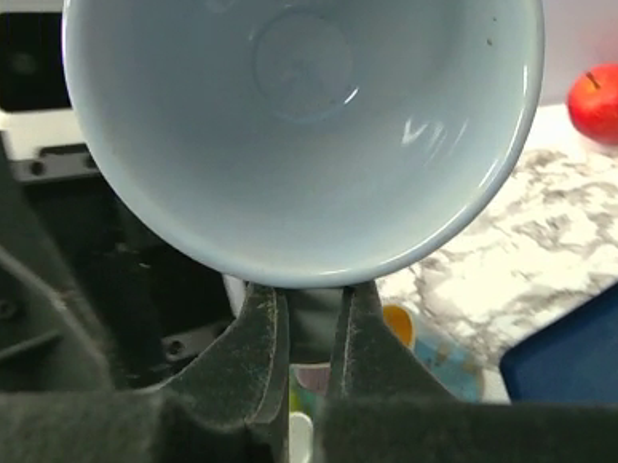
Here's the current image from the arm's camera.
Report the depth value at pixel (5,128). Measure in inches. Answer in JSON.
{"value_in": 9.5}
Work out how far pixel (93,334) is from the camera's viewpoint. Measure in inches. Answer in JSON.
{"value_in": 6.5}
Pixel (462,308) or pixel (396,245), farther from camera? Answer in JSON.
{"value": "pixel (462,308)"}
